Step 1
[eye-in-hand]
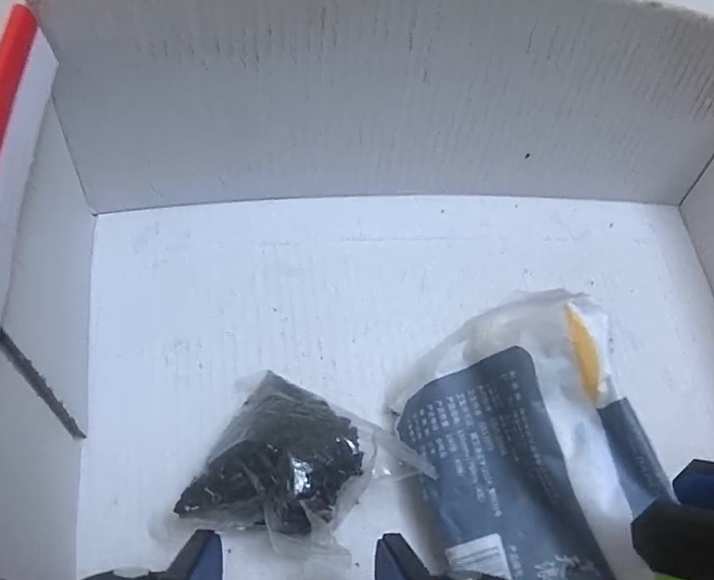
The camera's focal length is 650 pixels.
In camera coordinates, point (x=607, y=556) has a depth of 152 mm.
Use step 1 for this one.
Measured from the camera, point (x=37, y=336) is 163 mm away.
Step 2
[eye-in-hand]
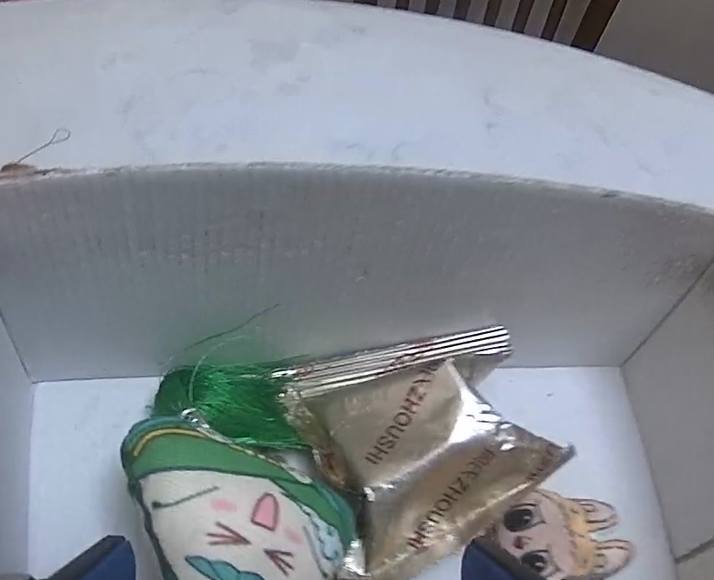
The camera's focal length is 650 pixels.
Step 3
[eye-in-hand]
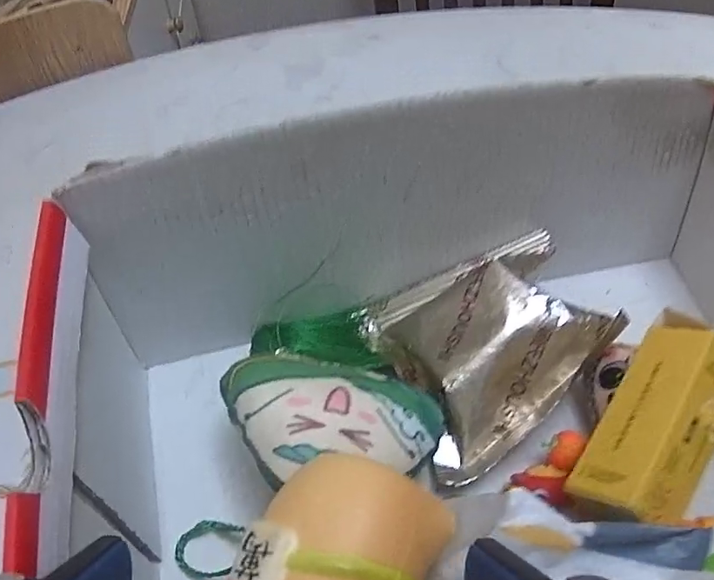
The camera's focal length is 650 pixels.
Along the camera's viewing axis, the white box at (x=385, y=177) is 247 mm out.
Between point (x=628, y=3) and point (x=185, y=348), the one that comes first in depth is point (x=185, y=348).
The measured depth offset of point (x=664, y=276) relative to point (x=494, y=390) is 66 mm.
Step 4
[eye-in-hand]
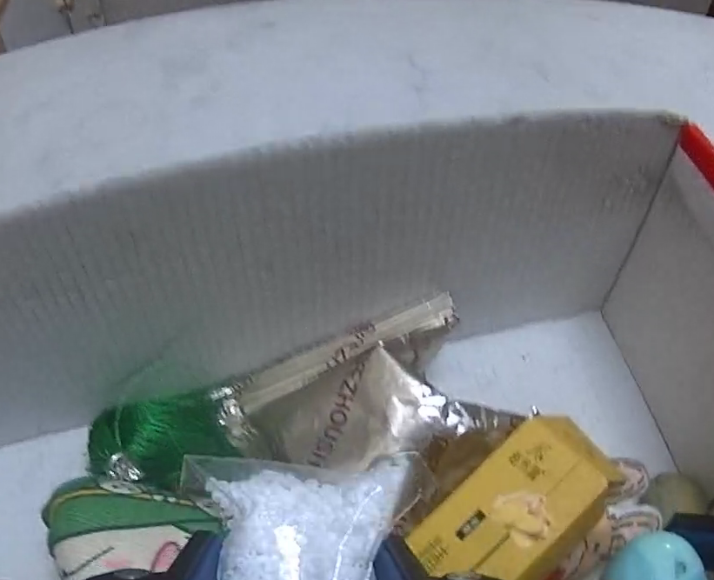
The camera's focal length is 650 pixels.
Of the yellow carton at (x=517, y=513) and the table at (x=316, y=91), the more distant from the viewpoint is the table.
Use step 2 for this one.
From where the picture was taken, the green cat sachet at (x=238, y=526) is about 162 mm away.
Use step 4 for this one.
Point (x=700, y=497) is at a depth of 204 mm.
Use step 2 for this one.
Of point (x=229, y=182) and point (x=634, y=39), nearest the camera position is point (x=229, y=182).
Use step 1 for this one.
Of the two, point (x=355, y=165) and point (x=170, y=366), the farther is point (x=355, y=165).
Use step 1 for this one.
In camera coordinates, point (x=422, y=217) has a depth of 265 mm.
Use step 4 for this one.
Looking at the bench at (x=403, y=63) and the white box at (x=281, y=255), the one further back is the bench.
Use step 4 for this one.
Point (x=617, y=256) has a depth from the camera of 243 mm.
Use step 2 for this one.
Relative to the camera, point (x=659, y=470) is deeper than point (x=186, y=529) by 101 mm.
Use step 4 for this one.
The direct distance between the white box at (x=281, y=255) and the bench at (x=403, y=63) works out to 244 mm.
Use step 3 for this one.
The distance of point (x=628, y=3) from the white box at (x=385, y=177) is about 1200 mm.
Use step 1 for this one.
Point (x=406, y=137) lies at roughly 243 mm from the camera.
